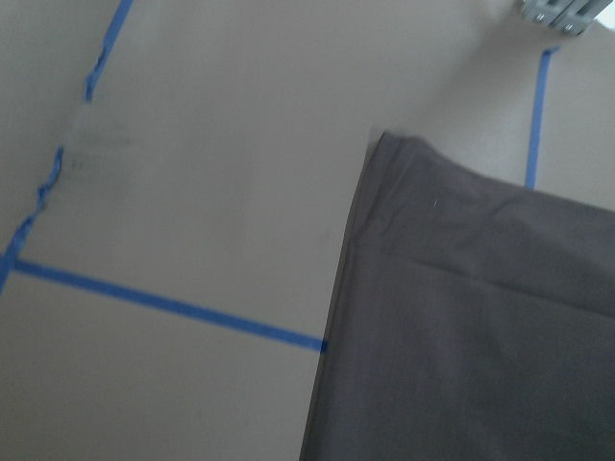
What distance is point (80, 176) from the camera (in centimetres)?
34.7

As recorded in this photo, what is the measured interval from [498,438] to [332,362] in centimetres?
14.5

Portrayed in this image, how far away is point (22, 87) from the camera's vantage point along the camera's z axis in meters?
0.356

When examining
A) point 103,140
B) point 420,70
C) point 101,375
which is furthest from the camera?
point 420,70

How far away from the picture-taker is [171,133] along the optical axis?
36.8cm

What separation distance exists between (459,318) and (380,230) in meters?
0.098

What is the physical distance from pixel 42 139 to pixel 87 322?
0.487 ft

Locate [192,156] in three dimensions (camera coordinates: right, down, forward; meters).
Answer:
(-0.094, -0.063, 0.366)

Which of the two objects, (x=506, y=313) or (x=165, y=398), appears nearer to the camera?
(x=165, y=398)

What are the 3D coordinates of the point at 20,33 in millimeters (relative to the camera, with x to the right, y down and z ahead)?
(-238, -166, 367)

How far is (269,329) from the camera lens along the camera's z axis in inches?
13.49

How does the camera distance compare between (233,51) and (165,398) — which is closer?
(165,398)

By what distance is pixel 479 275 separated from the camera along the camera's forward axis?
14.98 inches

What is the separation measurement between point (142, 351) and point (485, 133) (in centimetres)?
35.0

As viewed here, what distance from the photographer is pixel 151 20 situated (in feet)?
1.278

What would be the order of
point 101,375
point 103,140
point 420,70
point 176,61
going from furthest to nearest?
1. point 420,70
2. point 176,61
3. point 103,140
4. point 101,375

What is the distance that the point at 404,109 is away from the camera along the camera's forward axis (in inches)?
16.11

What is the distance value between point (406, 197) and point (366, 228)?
0.047 meters

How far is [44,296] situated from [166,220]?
0.101 metres

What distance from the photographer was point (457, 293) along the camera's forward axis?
1.224ft

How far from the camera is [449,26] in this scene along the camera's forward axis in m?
0.441

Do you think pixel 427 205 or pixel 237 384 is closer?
pixel 237 384

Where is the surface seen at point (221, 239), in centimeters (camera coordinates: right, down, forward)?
(-6.8, 0.5, 35.3)
